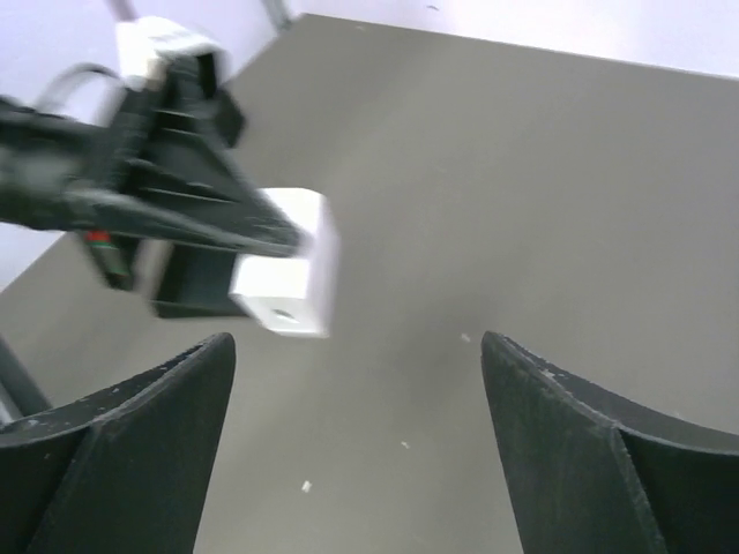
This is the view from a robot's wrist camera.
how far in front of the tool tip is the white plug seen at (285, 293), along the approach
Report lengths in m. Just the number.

0.042

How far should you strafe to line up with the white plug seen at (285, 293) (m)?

0.033 to the left

